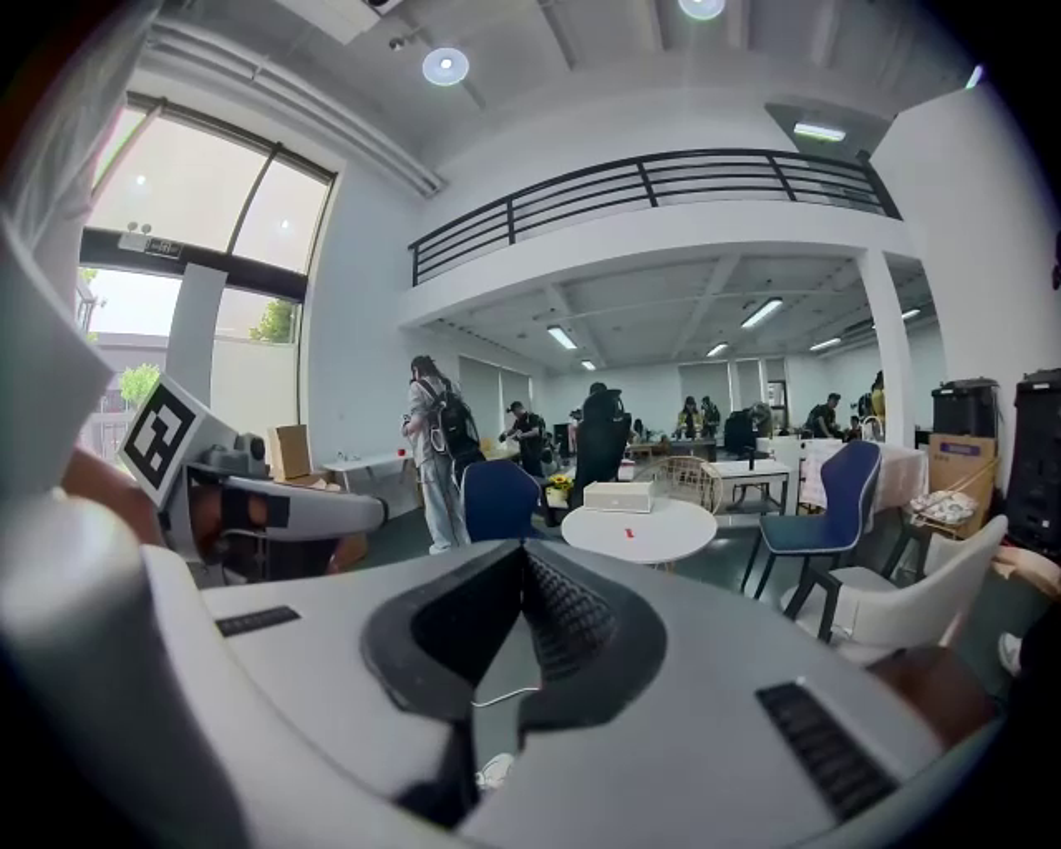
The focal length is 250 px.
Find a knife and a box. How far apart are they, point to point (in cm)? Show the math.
Knife: at (629, 533), depth ~ 68.3 cm
Box: at (617, 494), depth ~ 84.2 cm
Difference across the image ~ 7.4 cm
Depth difference = 84.2 - 68.3 = 15.9 cm
Distance = sqrt(difference across the image**2 + depth difference**2) = sqrt(7.4**2 + 15.9**2) = 17.5 cm
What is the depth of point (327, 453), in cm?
211.0
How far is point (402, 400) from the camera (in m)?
3.05
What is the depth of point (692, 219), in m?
1.55
